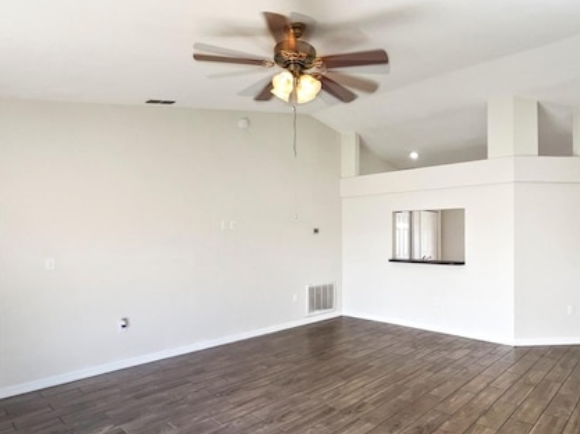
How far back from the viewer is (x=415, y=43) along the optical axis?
3.37 metres

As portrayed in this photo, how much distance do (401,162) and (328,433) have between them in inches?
219

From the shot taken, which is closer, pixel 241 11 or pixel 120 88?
pixel 241 11

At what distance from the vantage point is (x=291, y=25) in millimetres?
2451

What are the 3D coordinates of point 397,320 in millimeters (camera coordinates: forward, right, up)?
(5849, 1695, -1619)

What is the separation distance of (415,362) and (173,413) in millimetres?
2465

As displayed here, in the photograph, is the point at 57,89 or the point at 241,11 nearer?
the point at 241,11

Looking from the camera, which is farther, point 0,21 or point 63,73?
point 63,73

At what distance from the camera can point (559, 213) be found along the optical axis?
445 centimetres

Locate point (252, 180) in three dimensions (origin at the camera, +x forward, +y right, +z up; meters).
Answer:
(5.56, -0.48, 0.51)

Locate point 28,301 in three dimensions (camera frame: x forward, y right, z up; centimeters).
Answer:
(405, -241, -80)

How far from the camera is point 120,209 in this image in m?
4.53

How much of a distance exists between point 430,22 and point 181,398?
150 inches

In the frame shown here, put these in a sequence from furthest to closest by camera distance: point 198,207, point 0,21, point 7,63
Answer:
point 198,207, point 7,63, point 0,21

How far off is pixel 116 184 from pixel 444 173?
409 cm

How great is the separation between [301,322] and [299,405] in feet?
8.92

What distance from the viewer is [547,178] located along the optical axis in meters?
4.43

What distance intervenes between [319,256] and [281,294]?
927mm

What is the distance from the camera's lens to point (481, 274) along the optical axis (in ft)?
15.8

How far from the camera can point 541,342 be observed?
4410 millimetres

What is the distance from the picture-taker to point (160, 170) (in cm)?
478

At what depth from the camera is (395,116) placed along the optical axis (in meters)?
5.71

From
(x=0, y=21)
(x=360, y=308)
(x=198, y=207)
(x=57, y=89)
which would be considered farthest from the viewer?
(x=360, y=308)
